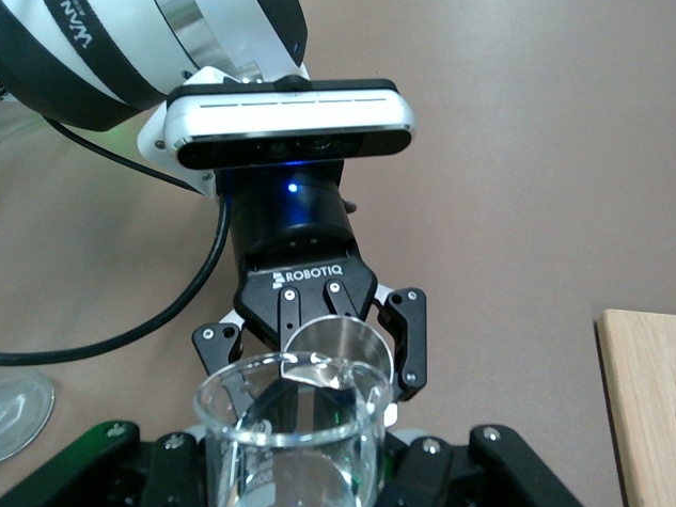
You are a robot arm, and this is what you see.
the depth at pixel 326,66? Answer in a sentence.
Relative to the camera, pixel 326,66 sits at a depth of 0.597 metres.
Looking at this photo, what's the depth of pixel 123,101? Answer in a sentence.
From the lens, pixel 123,101 is about 0.219 metres away.
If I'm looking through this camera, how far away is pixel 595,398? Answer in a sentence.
The range from the camera to pixel 595,398 is 0.289 metres.
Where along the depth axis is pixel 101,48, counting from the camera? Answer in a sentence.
From the viewpoint of this photo, pixel 101,48 is 0.195 metres away.
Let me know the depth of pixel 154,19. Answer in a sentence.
The image puts pixel 154,19 at a depth of 0.192 metres.
